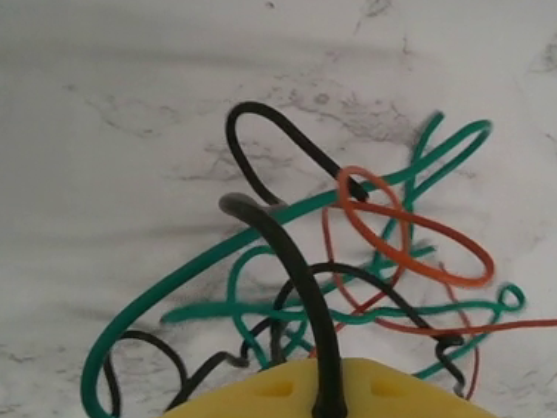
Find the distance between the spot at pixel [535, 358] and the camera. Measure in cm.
approximately 24.0cm
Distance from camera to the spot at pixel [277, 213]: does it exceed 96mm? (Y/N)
Y
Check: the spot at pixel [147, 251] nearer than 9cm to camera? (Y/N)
N
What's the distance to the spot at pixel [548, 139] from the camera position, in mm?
approximately 242mm
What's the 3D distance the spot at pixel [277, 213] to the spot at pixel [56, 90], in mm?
approximately 82mm
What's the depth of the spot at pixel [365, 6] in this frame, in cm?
approximately 21.7cm
